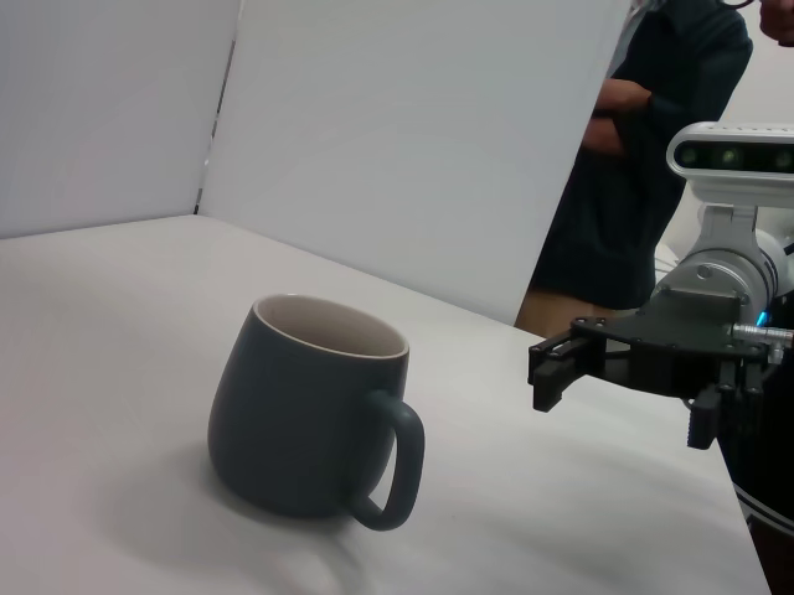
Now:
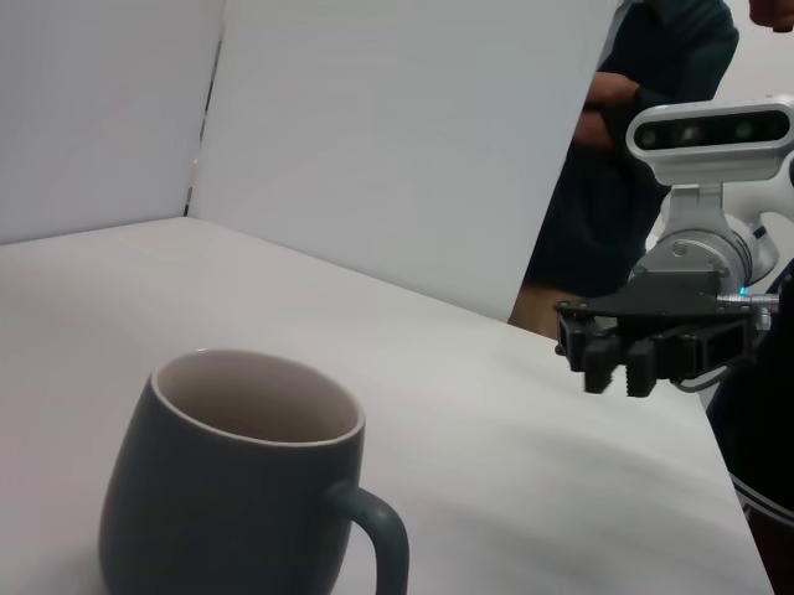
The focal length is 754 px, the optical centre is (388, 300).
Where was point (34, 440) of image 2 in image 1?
[45, 428]
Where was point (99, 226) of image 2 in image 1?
[110, 221]
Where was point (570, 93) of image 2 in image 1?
[580, 99]
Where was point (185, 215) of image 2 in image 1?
[195, 213]
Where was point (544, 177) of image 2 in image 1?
[552, 183]
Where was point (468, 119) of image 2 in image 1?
[478, 123]
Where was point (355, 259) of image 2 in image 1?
[362, 260]
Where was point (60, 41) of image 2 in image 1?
[76, 37]
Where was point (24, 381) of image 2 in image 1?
[35, 370]
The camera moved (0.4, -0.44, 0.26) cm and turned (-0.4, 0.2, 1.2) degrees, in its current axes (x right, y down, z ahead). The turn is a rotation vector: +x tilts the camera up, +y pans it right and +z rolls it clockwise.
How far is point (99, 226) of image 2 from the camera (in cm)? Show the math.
Match in image 1: (110, 221)
Lens distortion: small
With the camera's turn undone = (110, 221) rotated by (0.4, -0.2, -1.2) degrees = (105, 221)
Shift in x = 105 - 99 = 6 px, too small to triangulate
Depth ≈ 75.0 cm
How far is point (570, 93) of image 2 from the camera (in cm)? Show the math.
Match in image 1: (580, 99)
Lens distortion: small
With the camera's turn undone = (580, 99) rotated by (0.4, -0.2, -1.2) degrees = (573, 90)
Shift in x = 573 - 570 = 3 px, too small to triangulate
Depth ≈ 76.2 cm
